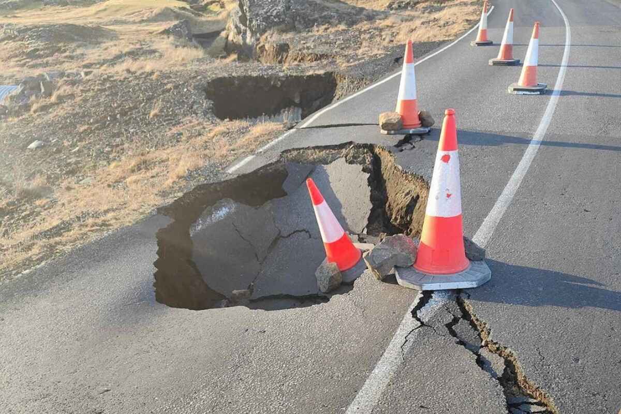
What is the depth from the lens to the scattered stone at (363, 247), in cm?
483.6
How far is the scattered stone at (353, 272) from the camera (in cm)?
441.8
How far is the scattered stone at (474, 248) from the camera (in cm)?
386.1
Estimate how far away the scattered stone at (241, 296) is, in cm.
521.5
